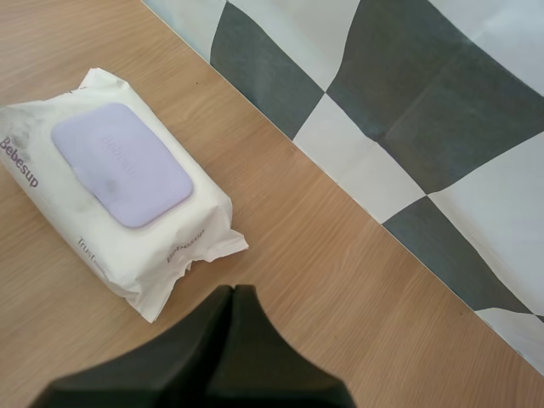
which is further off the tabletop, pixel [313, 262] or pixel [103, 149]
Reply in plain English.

It's pixel [103, 149].

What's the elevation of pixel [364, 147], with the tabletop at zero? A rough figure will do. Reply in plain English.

It's 7 centimeters up.

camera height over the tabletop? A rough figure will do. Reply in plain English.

It's 33 centimeters up.

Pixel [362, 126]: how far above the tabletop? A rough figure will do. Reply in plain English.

It's 9 centimeters up.

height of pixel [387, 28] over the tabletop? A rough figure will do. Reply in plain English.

It's 20 centimeters up.

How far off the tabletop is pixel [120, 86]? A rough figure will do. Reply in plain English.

Its height is 6 centimeters.

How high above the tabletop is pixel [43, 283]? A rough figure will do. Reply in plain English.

Its height is 0 centimeters.

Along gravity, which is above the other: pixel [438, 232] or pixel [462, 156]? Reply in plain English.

It's pixel [462, 156].

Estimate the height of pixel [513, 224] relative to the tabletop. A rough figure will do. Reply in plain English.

It's 14 centimeters up.

